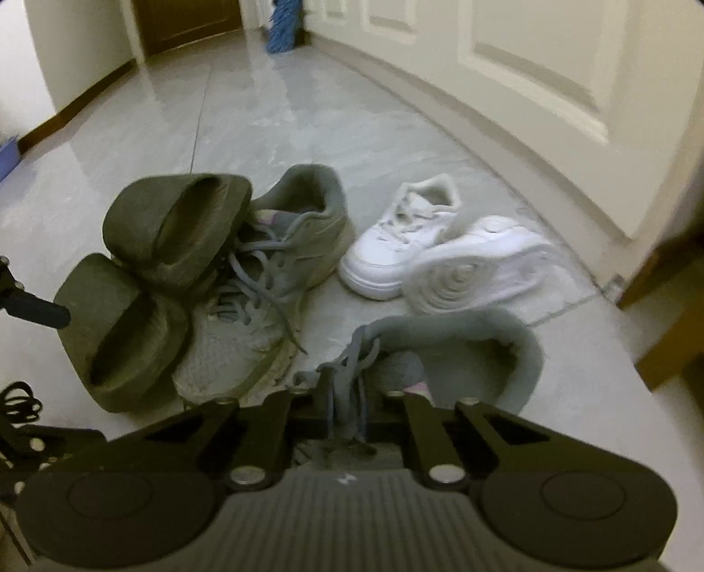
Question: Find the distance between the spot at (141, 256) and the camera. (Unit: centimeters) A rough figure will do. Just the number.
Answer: 22

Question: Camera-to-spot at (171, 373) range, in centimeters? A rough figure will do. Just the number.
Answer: 23

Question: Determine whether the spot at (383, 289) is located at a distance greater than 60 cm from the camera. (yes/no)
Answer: No

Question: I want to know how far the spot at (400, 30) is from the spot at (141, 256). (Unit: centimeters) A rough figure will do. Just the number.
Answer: 57

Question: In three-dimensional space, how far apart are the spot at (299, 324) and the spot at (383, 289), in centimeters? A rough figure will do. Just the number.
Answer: 8

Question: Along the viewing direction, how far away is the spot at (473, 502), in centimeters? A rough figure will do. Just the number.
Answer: 5

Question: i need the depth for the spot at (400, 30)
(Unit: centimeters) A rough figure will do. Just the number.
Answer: 49

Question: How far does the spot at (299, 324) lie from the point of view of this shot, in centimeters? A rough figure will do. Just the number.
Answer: 27

